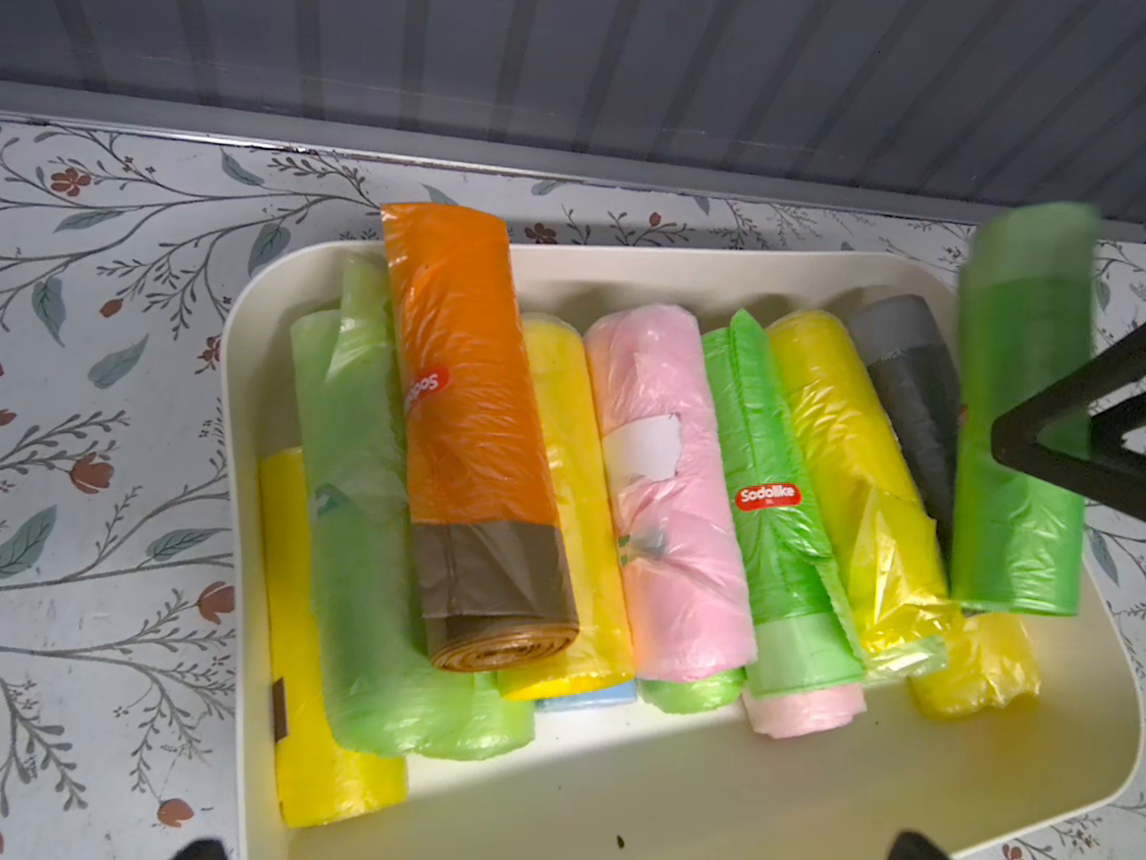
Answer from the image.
- Toward which side of the frame must the yellow roll at column 332, row 784 be moved to get to the green roll at column 1025, row 290? Select left or right.
A. right
B. left
- A
- In terms of the image's left and right, which way does the yellow roll at column 332, row 784 go to reach the pink roll at column 685, row 580?
A. left
B. right
- B
- When the pink roll at column 685, row 580 is moved to the yellow roll at column 332, row 784, is the motion up or down in the image?
A. up
B. down
- B
